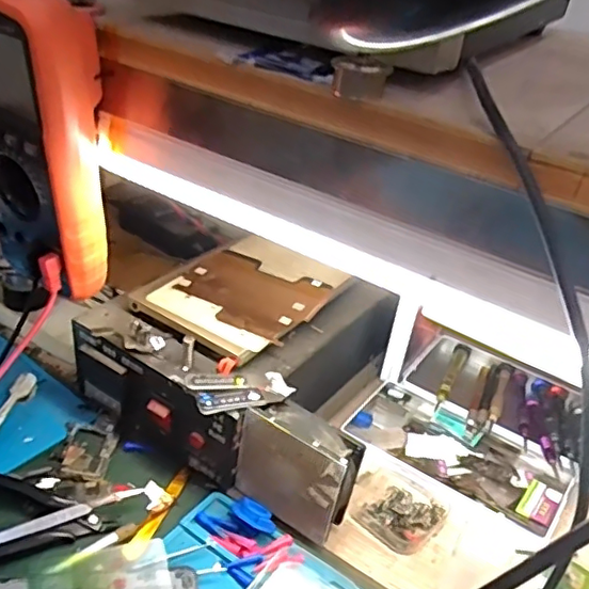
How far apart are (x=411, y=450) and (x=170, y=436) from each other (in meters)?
0.202

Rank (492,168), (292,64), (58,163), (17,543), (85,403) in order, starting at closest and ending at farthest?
(492,168)
(292,64)
(58,163)
(17,543)
(85,403)

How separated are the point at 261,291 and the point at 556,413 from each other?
0.289 m

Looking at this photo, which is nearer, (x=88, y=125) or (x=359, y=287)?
(x=88, y=125)

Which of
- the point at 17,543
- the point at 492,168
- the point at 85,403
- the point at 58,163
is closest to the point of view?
the point at 492,168

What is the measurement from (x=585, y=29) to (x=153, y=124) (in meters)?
0.308

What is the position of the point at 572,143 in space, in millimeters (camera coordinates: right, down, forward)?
(110, -59, 267)

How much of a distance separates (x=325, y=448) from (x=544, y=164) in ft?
0.715

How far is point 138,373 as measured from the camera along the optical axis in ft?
1.501

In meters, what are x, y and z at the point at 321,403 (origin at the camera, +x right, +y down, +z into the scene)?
(0.023, 0.096, 0.543)

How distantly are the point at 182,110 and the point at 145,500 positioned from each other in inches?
10.50

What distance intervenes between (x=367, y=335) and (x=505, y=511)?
18.1 cm

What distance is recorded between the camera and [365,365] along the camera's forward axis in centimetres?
59.5

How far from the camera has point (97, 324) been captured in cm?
47.1

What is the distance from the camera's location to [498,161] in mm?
259

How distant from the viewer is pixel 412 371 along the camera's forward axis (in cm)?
59.5

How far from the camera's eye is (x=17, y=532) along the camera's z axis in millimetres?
398

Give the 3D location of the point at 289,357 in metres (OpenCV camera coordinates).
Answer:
(-0.004, 0.049, 0.474)

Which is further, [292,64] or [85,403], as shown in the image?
[85,403]

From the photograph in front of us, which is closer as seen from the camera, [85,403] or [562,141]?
[562,141]

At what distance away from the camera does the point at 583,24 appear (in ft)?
1.532

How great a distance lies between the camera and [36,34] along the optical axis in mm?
318

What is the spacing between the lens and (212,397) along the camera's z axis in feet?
1.357
